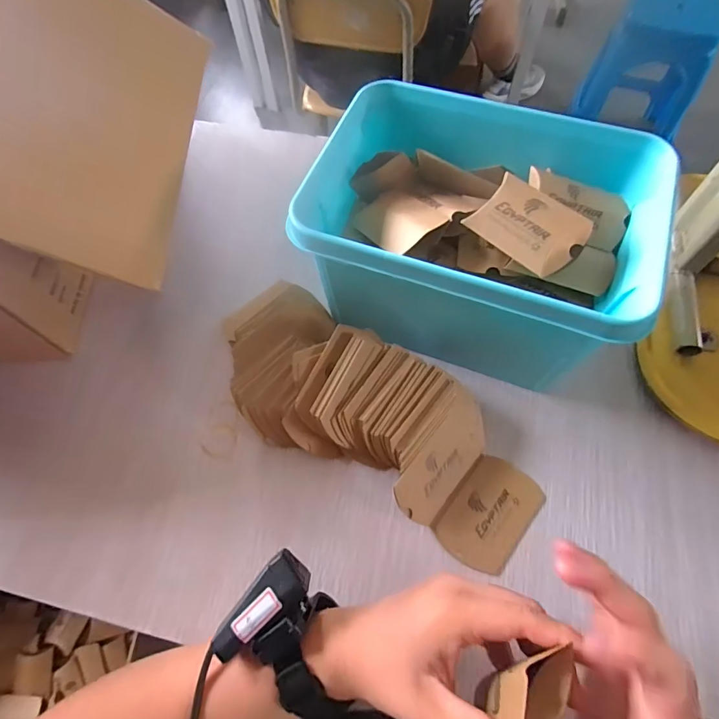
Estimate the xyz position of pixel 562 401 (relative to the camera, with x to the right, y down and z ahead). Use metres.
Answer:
(0.197, 0.041, 0.423)

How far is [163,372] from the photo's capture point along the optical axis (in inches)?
18.46

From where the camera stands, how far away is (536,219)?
0.33 metres

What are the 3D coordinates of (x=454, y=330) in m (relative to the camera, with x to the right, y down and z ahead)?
(0.090, -0.027, 0.413)

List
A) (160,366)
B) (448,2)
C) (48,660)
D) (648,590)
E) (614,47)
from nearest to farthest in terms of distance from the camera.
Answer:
(648,590), (160,366), (48,660), (448,2), (614,47)

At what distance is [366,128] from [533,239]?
19.0 centimetres

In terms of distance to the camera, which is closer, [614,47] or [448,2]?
[448,2]

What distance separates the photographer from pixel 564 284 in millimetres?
368

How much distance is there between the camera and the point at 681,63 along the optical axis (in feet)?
4.19

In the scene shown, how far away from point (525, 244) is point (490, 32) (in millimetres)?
1484

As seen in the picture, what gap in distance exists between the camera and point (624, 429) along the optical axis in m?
0.42

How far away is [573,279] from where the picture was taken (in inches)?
14.38

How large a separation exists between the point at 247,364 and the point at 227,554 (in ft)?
0.56

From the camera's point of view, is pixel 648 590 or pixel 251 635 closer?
pixel 251 635

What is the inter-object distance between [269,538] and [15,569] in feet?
0.74

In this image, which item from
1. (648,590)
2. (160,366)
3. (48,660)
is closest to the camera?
(648,590)

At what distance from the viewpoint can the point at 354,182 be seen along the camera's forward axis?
393 millimetres

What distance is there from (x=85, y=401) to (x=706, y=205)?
25.63 inches

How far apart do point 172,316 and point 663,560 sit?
1.752 feet

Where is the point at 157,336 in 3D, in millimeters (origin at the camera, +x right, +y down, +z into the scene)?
(-226, -26, 489)

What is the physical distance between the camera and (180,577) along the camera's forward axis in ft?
1.24

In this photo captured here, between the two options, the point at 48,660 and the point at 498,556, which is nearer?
the point at 498,556

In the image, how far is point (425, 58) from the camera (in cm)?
110.6
